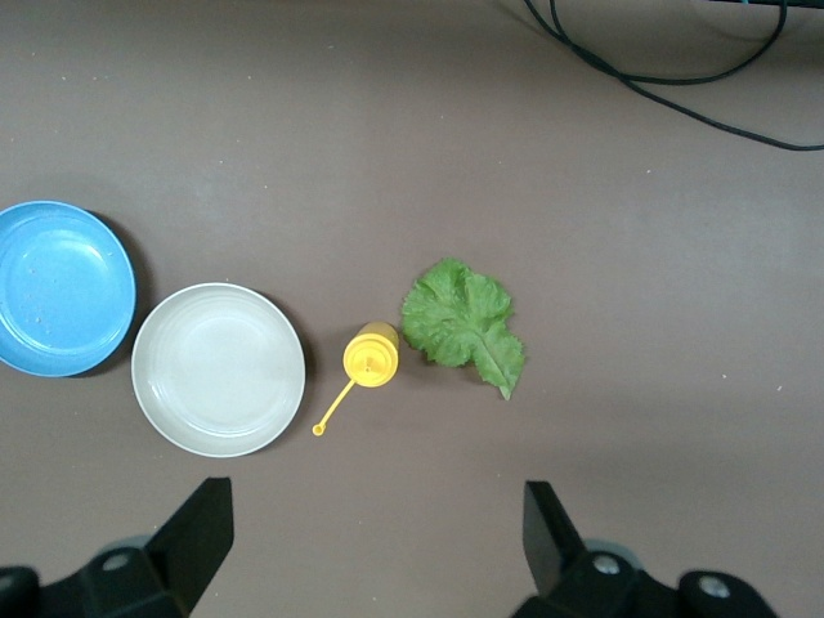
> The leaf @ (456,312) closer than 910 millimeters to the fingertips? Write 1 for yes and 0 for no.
1
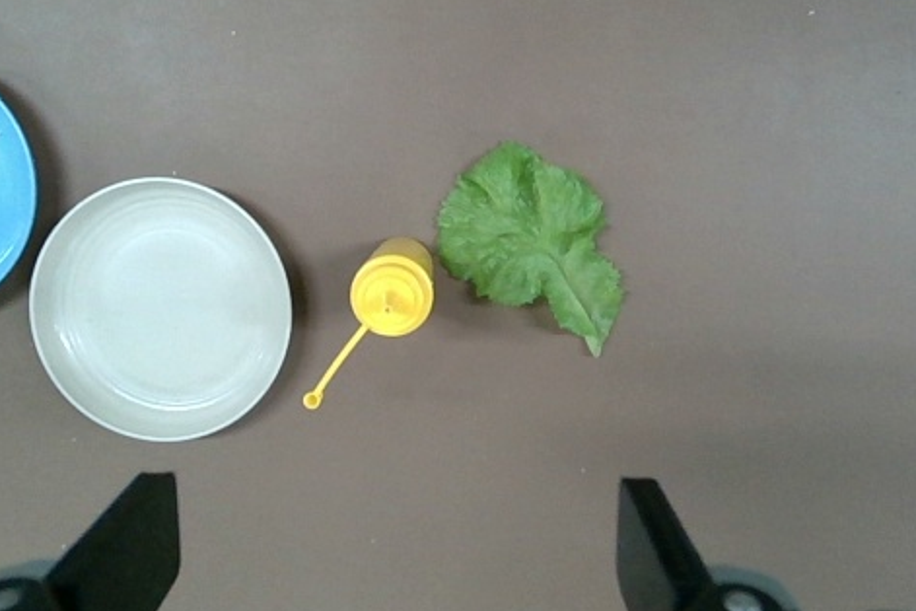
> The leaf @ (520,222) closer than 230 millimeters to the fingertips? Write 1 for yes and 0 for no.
0
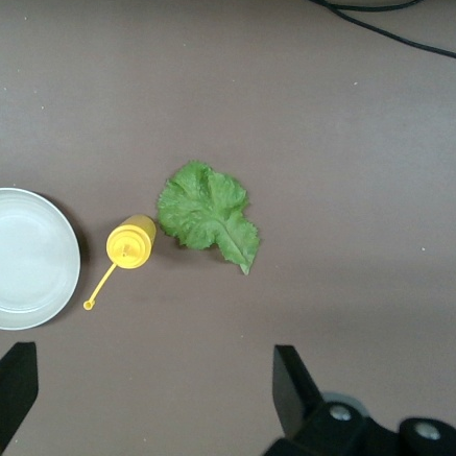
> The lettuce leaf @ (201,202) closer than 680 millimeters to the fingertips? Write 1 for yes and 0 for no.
1
